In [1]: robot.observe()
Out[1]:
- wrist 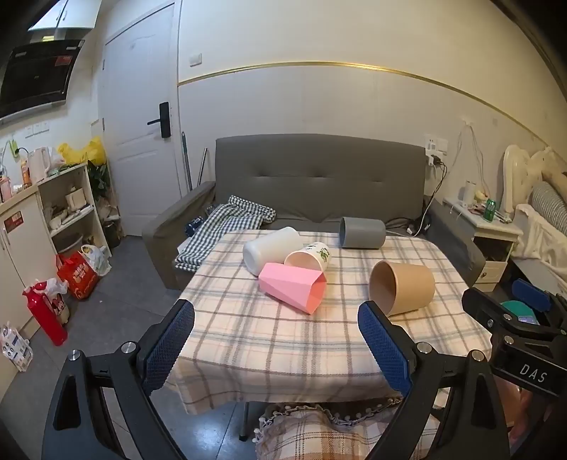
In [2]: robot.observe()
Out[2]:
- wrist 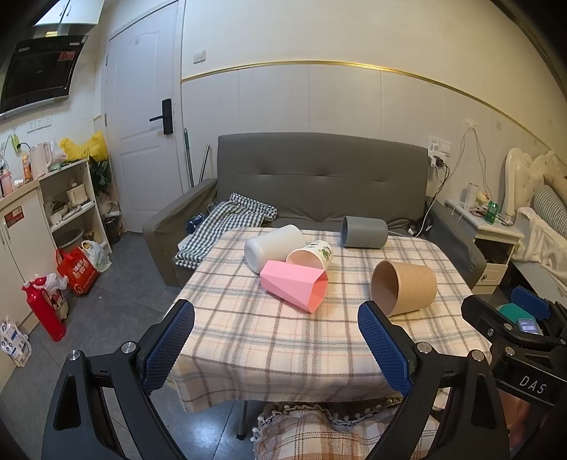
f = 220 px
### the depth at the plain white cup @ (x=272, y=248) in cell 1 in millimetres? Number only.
395

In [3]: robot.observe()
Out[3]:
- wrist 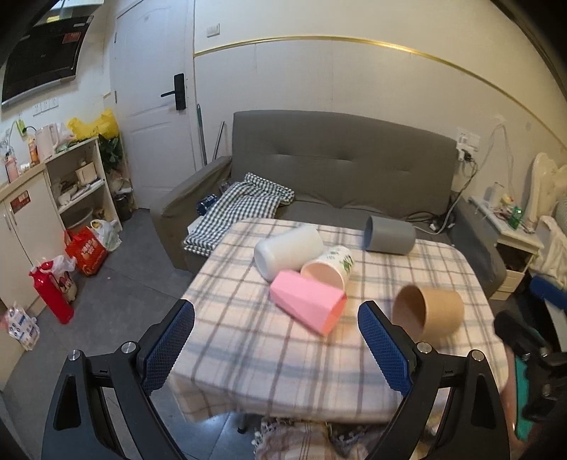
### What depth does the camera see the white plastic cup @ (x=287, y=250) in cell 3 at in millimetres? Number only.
338

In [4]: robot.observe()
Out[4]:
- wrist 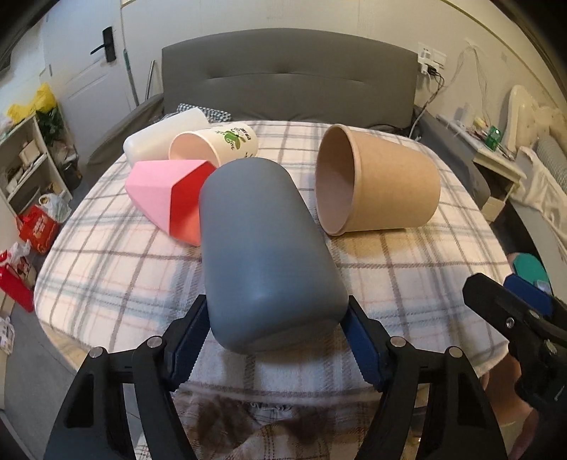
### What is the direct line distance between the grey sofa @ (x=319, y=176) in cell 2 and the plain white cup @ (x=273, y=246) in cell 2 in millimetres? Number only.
780

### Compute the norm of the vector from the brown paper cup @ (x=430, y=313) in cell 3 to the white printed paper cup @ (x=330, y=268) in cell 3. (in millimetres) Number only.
154

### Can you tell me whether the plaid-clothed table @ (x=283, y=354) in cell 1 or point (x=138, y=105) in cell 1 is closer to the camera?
plaid-clothed table @ (x=283, y=354) in cell 1

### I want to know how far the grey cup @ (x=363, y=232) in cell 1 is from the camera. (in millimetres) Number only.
462

